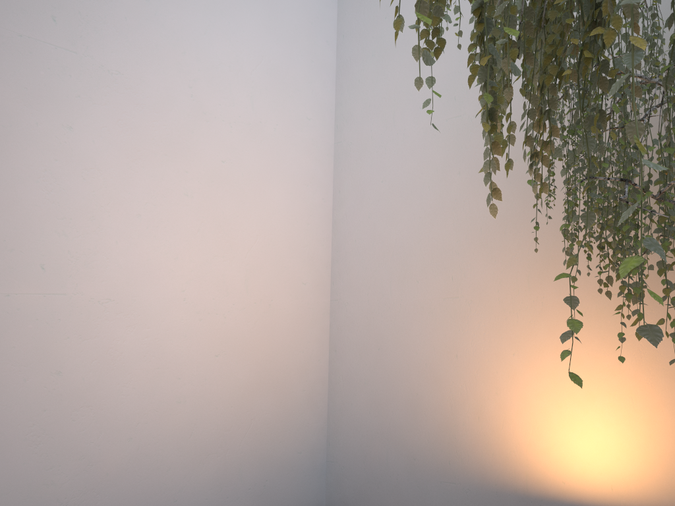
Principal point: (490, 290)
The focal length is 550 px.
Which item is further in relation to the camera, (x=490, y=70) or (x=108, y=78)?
(x=108, y=78)

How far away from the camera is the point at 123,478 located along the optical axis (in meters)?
2.14

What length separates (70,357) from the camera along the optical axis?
199cm

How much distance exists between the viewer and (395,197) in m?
2.86

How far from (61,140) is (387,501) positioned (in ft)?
6.83

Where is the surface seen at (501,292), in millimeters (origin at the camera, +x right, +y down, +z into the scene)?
(39, 11, 2525)

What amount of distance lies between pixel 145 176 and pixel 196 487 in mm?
1322

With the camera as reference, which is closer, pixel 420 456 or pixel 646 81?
pixel 646 81

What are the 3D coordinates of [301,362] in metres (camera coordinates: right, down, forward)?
(-0.99, 0.37, 2.89)

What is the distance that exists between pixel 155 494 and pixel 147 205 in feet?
3.82

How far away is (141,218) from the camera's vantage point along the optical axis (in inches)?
86.7

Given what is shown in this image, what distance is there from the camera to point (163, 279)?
2.28 m

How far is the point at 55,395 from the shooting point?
1947 millimetres

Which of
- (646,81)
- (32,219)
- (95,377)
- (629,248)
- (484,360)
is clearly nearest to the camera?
(646,81)

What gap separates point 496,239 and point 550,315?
1.46ft

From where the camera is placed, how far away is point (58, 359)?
1.96m

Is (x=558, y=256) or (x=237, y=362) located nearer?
(x=558, y=256)

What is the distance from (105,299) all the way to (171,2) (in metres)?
1.26

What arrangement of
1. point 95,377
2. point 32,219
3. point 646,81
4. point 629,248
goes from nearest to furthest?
point 646,81
point 629,248
point 32,219
point 95,377

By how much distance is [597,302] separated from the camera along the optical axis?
7.54ft

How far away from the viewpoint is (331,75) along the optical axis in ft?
10.1

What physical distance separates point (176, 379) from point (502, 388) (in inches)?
54.4

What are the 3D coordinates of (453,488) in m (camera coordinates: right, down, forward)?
(-0.17, 0.93, 2.61)
